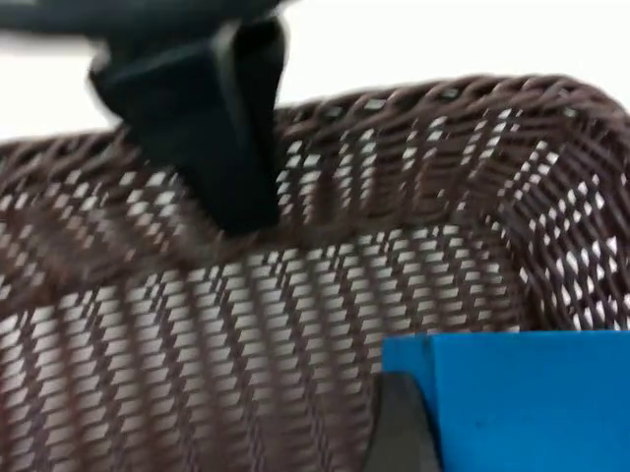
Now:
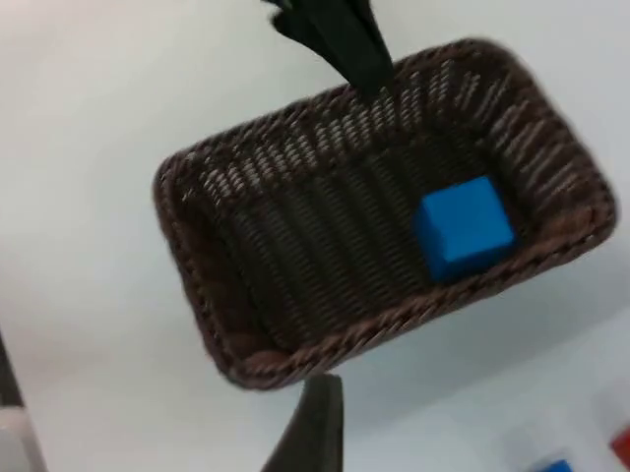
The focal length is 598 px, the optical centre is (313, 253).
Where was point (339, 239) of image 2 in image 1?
out of view
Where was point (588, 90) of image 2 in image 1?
out of view
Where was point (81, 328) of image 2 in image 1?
out of view
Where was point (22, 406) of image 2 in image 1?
out of view
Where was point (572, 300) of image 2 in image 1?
out of view
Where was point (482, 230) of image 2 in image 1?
out of view
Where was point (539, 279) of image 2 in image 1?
out of view
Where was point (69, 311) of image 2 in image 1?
out of view
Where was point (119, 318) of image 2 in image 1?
out of view
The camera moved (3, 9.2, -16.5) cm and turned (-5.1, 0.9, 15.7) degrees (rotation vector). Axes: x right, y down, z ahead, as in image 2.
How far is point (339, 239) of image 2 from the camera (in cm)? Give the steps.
In image 1: out of view, so can't triangulate
Estimated depth ≈ 47.8 cm
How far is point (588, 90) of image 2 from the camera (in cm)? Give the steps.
In image 1: out of view, so can't triangulate
Estimated depth ≈ 53.1 cm
